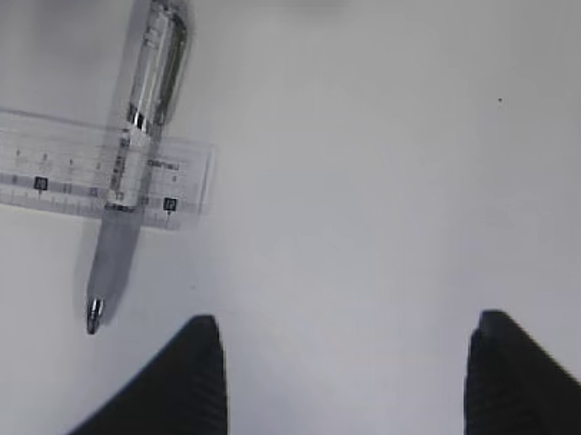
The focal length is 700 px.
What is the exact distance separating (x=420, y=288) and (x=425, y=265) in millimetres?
11

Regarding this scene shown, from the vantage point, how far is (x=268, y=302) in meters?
0.310

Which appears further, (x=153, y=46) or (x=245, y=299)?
(x=245, y=299)

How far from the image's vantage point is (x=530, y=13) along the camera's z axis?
0.292 metres

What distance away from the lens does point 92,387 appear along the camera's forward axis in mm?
314

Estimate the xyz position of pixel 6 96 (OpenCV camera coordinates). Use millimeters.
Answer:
(-114, -49, 294)

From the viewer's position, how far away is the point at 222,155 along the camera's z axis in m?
0.300

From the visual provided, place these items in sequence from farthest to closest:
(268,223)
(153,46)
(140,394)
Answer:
(268,223) > (153,46) > (140,394)

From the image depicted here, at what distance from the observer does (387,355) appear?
31.4 centimetres

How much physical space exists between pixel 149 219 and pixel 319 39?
103 millimetres

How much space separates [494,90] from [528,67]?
0.059 feet

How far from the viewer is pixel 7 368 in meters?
0.311

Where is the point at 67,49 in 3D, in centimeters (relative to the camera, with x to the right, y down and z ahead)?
(-8.9, -6.8, 29.2)

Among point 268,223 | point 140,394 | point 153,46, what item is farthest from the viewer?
point 268,223

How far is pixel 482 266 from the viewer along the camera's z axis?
0.309 metres

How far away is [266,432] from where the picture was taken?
1.046 feet

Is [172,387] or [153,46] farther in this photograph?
[153,46]

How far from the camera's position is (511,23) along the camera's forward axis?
0.961 ft

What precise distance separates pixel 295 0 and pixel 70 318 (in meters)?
0.163

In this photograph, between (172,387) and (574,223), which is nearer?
(172,387)

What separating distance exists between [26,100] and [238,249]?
0.104 meters

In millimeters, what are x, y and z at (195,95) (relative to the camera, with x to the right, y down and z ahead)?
(-40, -51, 296)

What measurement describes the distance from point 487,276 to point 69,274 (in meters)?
0.180
